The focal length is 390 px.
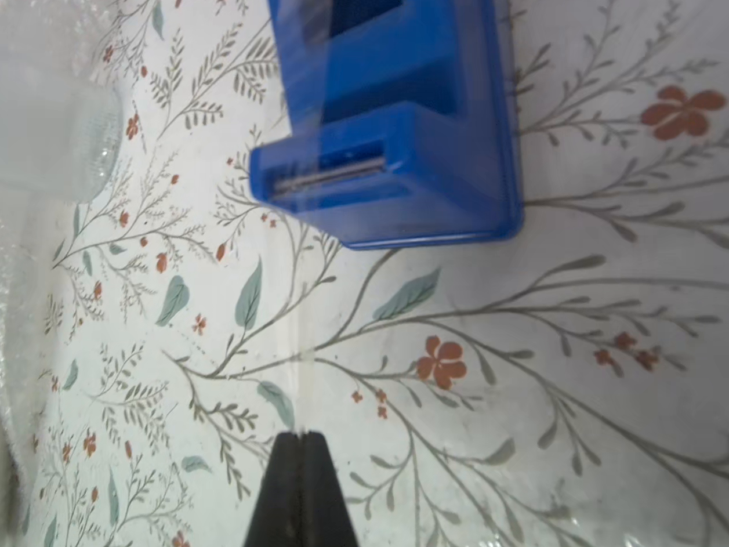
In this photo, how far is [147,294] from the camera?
0.728 ft

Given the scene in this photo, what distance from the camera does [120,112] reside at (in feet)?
0.830

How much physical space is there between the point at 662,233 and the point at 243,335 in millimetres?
155

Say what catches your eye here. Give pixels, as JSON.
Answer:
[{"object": "blue tape dispenser", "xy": [429, 106]}]

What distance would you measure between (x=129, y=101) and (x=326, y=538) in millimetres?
289

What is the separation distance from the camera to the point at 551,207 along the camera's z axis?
0.124 metres

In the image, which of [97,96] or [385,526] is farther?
[97,96]

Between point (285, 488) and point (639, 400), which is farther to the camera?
point (639, 400)

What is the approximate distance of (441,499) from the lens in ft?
0.449

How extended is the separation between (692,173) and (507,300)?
0.053 meters

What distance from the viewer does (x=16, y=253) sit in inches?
9.75

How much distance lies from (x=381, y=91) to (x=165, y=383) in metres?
0.189

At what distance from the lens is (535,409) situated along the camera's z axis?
126mm

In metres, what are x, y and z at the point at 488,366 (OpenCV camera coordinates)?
(0.037, 0.026, 0.132)

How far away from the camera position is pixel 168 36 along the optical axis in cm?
22.8

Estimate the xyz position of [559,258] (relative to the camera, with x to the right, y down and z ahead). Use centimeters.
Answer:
(5.5, -0.5, 12.4)

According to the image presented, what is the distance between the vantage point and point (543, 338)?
0.410 feet
